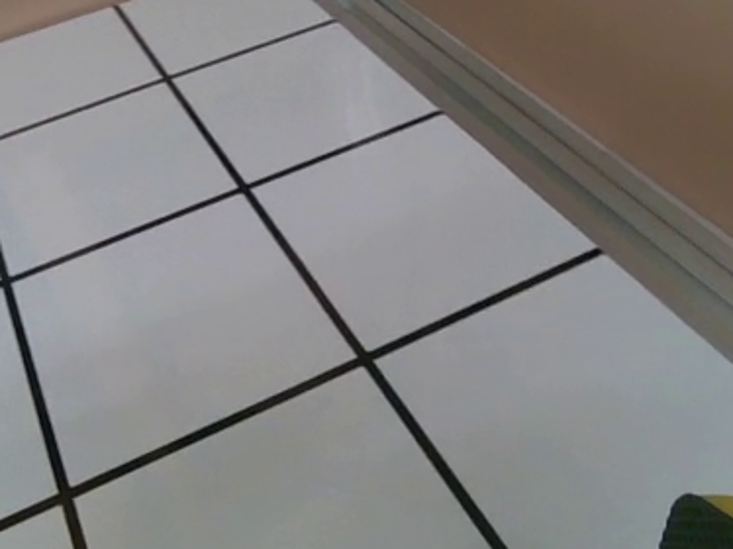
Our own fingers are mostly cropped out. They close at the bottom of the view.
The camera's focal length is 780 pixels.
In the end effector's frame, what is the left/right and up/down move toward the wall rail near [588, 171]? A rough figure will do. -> right: 12 cm, then down: 3 cm
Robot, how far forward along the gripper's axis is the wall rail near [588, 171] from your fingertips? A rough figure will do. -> 22 cm
